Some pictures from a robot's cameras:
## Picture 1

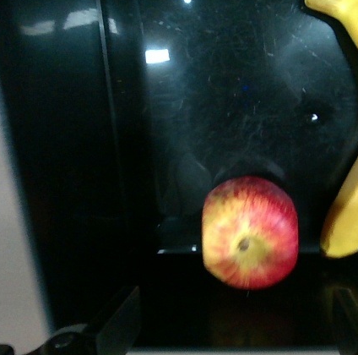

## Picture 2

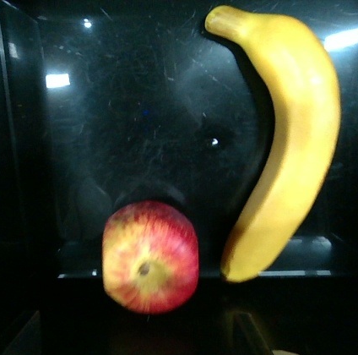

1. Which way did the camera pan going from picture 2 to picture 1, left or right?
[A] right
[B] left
[B] left
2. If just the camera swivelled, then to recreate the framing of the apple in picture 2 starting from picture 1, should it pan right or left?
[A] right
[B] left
[A] right
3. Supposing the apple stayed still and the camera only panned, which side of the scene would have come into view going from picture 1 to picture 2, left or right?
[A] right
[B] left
[A] right
